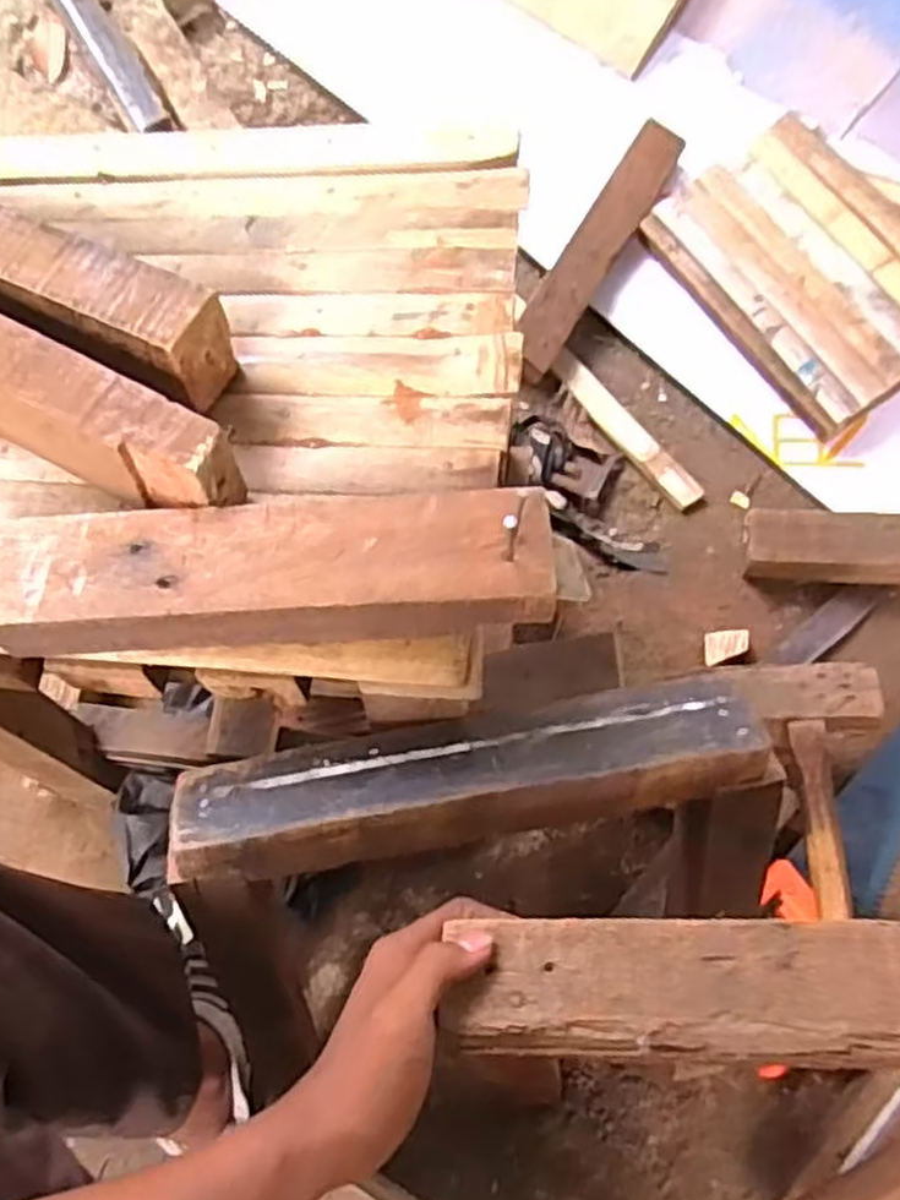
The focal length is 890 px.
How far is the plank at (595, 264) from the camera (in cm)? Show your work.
Opposite edges: (676, 135), (523, 375)
Actual size ≈ 31.0 cm
Size in the image = √((676 - 523)² + (375 - 135)²) = 285 px
Depth = focal length × actual size / size in the image = 890 × 31.0 / 285 = 96.8 cm
